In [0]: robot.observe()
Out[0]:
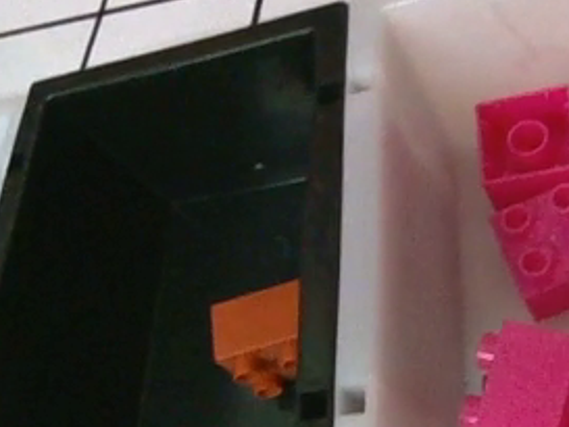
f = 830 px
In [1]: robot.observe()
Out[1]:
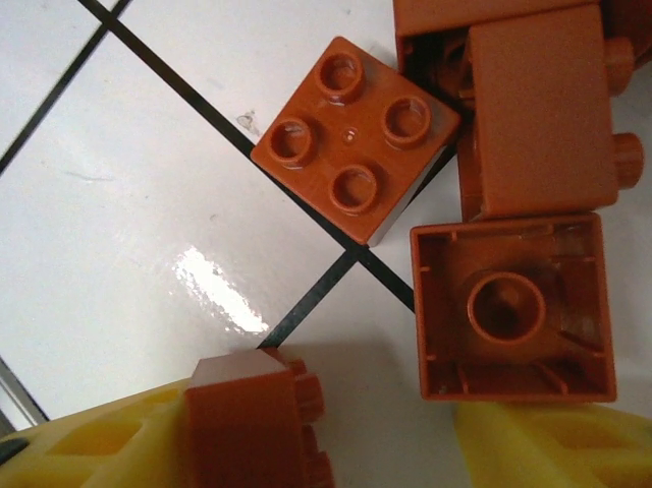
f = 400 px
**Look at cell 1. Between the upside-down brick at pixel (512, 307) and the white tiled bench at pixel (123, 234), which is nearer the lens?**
the upside-down brick

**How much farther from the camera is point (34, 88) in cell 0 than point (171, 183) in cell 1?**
0.18 meters

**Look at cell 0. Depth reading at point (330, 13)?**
0.25 meters

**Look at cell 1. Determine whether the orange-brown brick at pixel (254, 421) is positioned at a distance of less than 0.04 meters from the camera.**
nope

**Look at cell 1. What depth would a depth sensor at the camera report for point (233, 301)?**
0.10 meters

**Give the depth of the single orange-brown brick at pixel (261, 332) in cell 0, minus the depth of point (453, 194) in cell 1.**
0.16 meters

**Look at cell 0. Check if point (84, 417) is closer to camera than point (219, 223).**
yep

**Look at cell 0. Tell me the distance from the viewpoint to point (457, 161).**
0.28 meters

